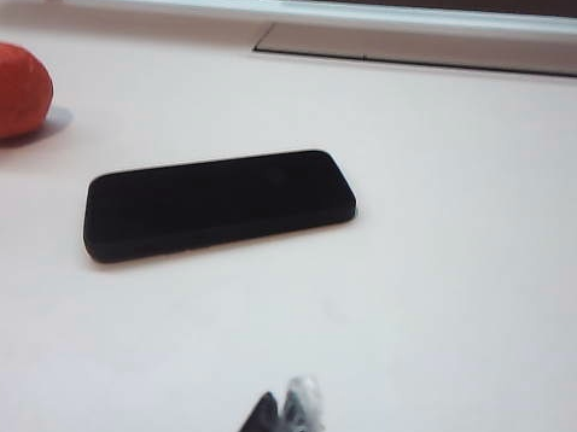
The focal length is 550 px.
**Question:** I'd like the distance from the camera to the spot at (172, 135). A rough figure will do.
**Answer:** 44 cm

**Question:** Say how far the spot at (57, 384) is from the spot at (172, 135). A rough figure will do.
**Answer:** 23 cm

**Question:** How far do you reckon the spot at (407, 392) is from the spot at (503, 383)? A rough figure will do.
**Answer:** 5 cm

